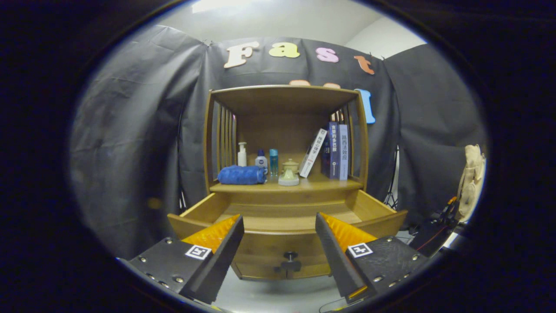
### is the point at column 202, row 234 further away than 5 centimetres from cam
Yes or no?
Yes.

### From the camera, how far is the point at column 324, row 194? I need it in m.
0.542 metres.

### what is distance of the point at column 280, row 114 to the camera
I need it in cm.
75.0 centimetres.

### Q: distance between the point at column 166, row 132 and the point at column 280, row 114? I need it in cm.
67.1 centimetres.

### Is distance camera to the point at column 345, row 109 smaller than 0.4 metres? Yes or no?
No.

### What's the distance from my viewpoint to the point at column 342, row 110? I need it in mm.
568 millimetres.

